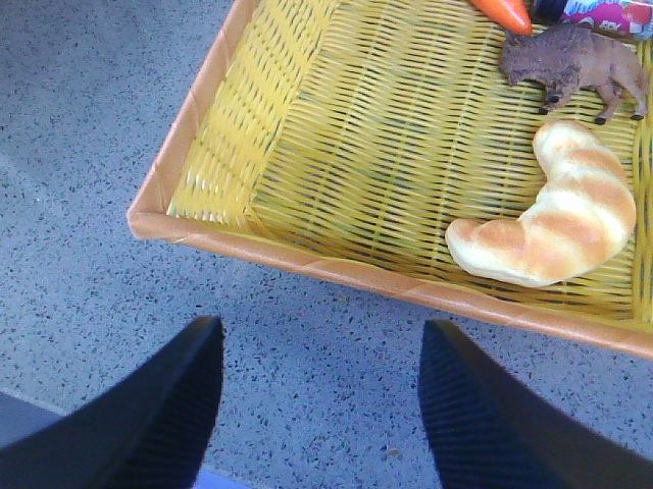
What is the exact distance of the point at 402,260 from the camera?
280 millimetres

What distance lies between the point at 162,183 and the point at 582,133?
0.228 metres

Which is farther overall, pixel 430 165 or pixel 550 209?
pixel 430 165

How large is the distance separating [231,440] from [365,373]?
0.076 m

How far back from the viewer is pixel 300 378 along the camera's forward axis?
0.266 metres

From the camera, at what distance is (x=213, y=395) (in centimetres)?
10.7

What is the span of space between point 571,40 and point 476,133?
0.273 ft

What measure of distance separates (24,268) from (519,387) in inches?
11.73

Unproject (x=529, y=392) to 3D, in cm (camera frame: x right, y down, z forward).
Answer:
(3.4, 2.7, 8.4)

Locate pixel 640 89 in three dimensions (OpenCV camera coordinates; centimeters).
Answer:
(19.8, -9.0, 31.7)

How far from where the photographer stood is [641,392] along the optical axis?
26.1cm

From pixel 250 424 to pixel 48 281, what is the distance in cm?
14.6

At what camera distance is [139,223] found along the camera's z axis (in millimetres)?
217

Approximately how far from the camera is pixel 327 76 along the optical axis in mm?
337

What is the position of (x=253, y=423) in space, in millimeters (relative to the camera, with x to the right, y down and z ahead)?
(-35, 97, 257)

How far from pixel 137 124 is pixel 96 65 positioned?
0.060m

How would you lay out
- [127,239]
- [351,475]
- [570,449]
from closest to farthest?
[570,449], [351,475], [127,239]

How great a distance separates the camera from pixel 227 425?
0.843 ft

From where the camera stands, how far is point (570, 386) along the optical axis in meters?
0.262

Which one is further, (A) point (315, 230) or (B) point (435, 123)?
(B) point (435, 123)

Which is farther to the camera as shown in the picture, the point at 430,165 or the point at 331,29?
the point at 331,29

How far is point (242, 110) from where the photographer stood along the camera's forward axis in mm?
279

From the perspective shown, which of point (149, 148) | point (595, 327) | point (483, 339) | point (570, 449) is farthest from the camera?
point (149, 148)
